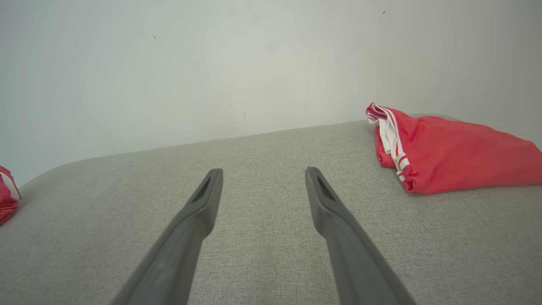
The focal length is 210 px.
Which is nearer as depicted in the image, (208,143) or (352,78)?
(208,143)

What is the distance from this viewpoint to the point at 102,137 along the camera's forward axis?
2.240ft

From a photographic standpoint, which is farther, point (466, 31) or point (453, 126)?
point (466, 31)

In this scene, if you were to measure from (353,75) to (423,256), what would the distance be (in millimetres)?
482

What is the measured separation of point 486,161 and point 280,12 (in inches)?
19.19

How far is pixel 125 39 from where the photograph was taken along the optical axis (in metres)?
0.525

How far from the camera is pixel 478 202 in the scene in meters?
0.219

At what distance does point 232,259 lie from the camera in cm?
21.1

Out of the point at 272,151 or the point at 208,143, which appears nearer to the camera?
the point at 272,151

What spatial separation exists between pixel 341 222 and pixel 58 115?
3.107 ft

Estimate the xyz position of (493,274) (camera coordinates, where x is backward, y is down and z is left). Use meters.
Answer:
(-0.160, 0.088, -0.183)

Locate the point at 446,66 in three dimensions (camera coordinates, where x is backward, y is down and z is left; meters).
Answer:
(-0.506, -0.256, -0.441)

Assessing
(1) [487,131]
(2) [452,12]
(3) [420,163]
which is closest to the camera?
(3) [420,163]

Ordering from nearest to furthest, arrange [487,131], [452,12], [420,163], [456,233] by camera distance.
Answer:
[456,233] < [420,163] < [487,131] < [452,12]

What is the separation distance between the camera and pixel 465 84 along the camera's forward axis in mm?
523

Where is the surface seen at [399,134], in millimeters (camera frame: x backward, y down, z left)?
(-300, -49, -186)

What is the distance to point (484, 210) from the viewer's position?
0.209m

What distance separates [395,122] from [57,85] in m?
0.903

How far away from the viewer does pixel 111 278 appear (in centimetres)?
21.4

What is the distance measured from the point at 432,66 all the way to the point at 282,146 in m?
0.460

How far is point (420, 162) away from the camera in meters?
0.254

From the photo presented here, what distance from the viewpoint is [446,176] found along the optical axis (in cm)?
23.5

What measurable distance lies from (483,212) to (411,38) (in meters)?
0.464
